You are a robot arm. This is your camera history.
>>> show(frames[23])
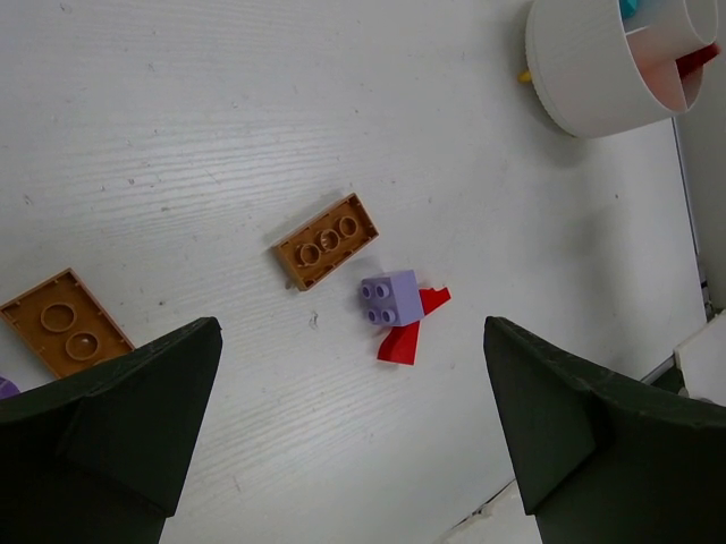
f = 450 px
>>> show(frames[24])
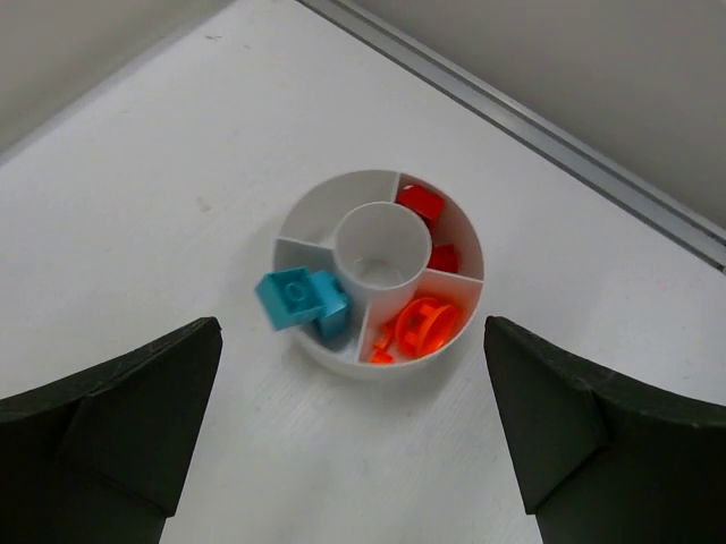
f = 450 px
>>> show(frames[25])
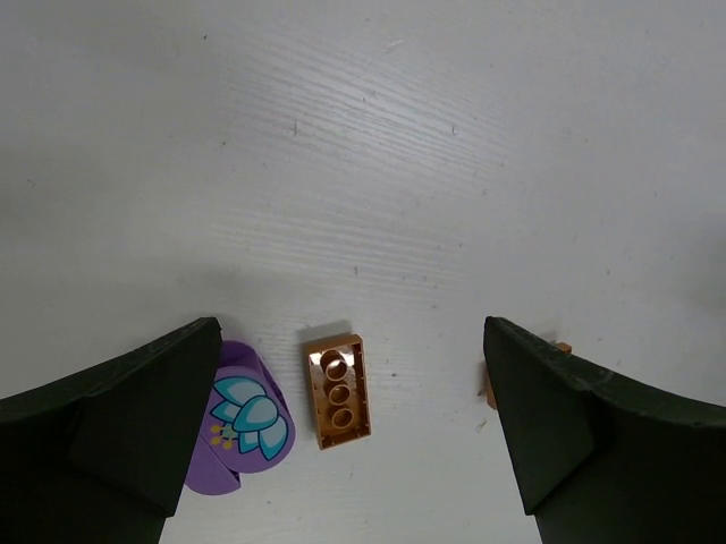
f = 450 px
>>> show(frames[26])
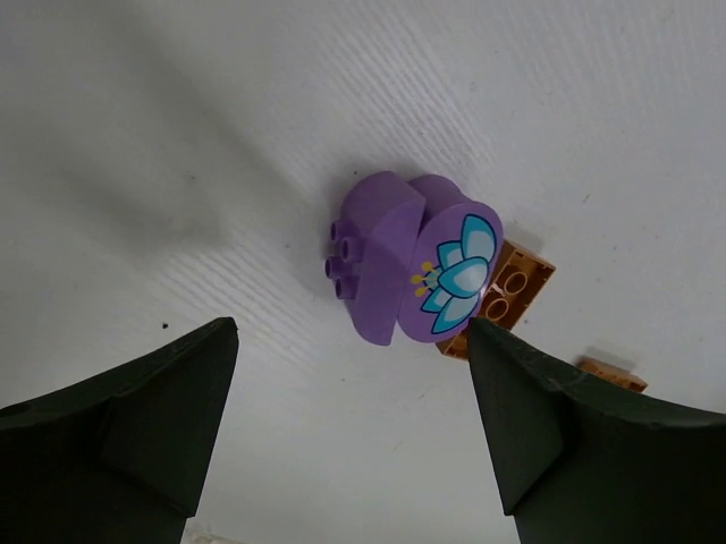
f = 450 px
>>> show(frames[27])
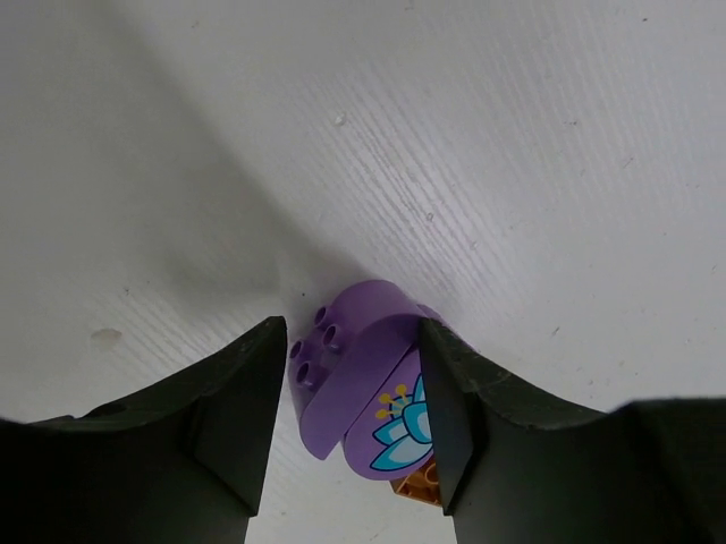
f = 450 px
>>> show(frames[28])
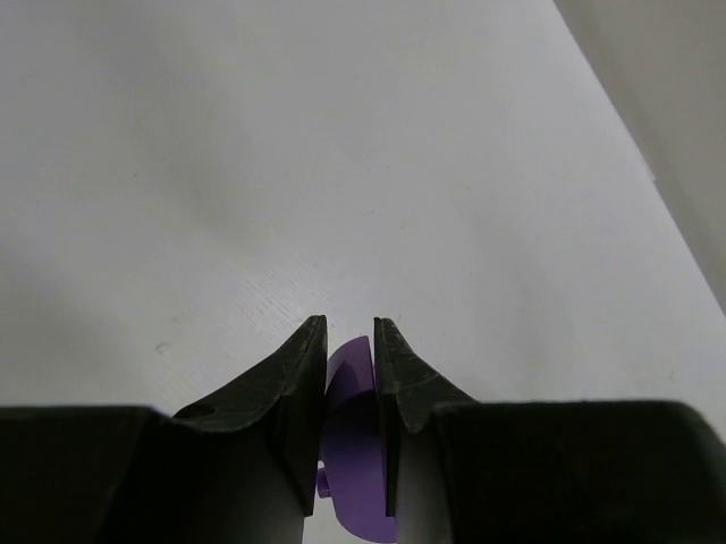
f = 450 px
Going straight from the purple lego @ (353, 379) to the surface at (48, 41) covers 28.4 centimetres.
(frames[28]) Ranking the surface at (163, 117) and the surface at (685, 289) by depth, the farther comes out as the surface at (685, 289).
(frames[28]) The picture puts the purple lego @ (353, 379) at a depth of 13.5 centimetres.
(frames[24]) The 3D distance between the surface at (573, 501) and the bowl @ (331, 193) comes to 27.3 centimetres.
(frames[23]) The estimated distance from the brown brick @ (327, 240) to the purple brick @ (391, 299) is 5.4 centimetres.
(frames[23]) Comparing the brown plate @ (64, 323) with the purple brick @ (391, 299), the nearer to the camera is the brown plate.
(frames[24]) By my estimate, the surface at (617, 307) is 40.4 centimetres from the camera.
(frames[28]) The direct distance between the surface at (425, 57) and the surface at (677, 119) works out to 37.8 centimetres.
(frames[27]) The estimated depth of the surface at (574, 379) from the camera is 22.1 centimetres.
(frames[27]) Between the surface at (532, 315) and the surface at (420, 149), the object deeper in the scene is the surface at (532, 315).
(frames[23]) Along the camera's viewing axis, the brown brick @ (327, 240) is 27.3 centimetres out.
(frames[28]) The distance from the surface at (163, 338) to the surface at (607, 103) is 57.9 centimetres.
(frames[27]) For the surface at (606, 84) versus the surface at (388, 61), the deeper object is the surface at (606, 84).
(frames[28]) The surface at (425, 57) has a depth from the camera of 41.0 centimetres.
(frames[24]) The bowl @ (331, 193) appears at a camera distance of 32.9 centimetres.
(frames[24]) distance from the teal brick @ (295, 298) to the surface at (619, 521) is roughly 22.3 centimetres
